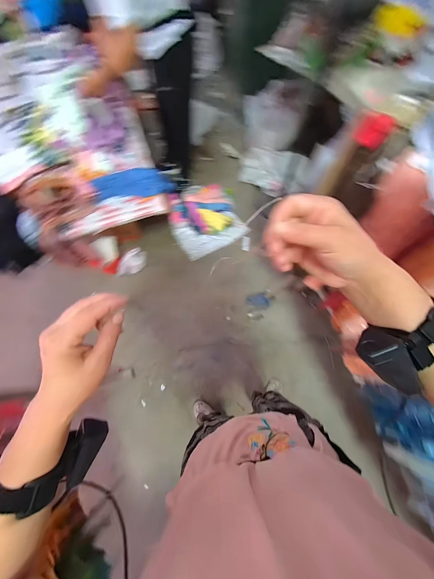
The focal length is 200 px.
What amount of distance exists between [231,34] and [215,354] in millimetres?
2796

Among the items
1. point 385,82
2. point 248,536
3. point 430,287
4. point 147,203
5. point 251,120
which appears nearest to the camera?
point 248,536

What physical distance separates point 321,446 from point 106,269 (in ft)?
4.96

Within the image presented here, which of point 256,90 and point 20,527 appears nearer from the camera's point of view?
point 20,527

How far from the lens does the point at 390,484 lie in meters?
0.83

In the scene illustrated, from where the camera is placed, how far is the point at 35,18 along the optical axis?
1.32 m

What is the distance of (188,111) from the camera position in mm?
1440

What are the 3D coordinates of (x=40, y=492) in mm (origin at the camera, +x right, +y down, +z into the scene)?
(-168, 194, 195)

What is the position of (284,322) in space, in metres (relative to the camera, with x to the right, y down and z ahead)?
(0.427, 0.207, 1.287)

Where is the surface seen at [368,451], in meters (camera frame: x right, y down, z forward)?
(0.671, 0.717, 0.906)

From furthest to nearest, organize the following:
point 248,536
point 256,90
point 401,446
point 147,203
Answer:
point 256,90 > point 147,203 > point 401,446 > point 248,536

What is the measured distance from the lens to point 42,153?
1.04 meters

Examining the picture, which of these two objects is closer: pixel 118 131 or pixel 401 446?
pixel 401 446

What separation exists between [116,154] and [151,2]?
23.49 inches

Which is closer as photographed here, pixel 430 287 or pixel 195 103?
pixel 430 287

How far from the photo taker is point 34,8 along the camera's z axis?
4.236 feet

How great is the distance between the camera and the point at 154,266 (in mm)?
1539

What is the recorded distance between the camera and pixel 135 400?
114.8 cm

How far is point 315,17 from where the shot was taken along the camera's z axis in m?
1.07

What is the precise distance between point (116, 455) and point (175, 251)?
126.0cm

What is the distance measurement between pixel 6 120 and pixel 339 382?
2232 mm

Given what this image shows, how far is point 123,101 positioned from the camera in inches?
45.63

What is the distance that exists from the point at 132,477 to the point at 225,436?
992 mm
